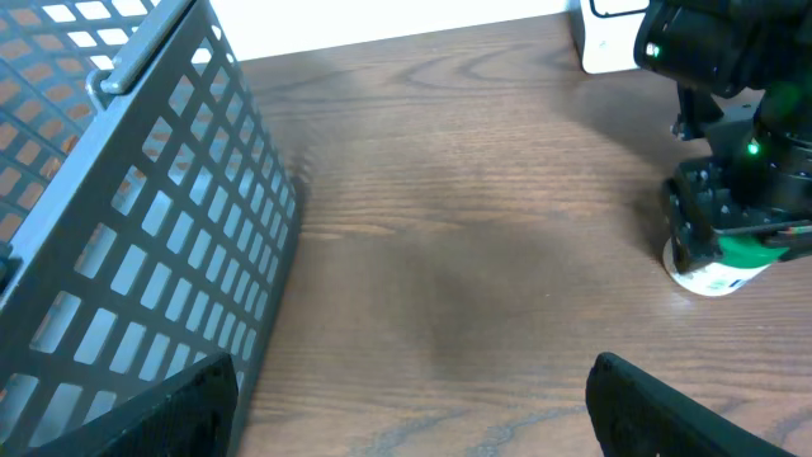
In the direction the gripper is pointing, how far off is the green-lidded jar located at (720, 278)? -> The fingertips would draw level with the green-lidded jar located at (720, 278) after a forward move of 8 inches.
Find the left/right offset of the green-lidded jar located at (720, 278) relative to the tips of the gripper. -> The left-right offset of the green-lidded jar located at (720, 278) with respect to the end effector is 10 inches right.
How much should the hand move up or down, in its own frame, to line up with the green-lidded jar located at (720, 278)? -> The gripper's vertical error to the green-lidded jar located at (720, 278), expressed in its own frame, is 4 inches down.
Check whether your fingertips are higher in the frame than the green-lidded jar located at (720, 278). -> No.
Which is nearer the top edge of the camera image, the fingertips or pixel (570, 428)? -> The fingertips are closer to the top edge than pixel (570, 428).
